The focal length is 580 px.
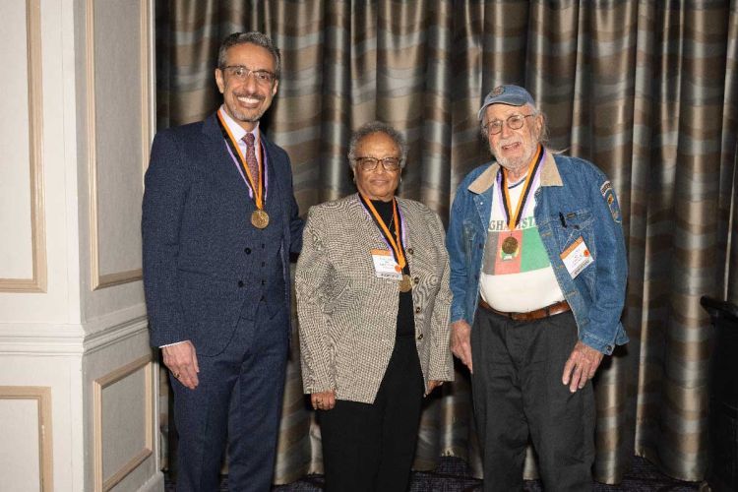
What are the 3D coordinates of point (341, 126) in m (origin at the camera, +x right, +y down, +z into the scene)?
(-0.14, -0.63, 3.04)

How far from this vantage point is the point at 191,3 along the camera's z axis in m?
2.95

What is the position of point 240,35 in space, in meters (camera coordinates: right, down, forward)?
(-0.46, -0.75, 2.08)

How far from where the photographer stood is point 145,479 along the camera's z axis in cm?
264

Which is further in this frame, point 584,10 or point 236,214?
point 584,10

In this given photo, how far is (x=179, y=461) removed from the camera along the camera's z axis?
2.09 m

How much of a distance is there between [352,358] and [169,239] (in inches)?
29.2

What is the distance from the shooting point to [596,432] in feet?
10.0

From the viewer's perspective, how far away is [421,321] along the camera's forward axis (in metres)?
2.12

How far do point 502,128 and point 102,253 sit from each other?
158 cm

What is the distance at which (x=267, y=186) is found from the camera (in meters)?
2.14

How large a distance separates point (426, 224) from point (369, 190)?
28 cm

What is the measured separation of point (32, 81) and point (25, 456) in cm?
134

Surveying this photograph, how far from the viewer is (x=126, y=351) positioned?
7.89ft

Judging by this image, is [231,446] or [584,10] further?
[584,10]

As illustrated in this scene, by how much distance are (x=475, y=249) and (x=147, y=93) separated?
62.1 inches

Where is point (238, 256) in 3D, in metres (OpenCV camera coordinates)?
(-0.45, 0.04, 1.99)

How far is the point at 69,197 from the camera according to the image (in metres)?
2.05

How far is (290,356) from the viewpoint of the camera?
3008 mm

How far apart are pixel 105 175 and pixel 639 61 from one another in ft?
8.42
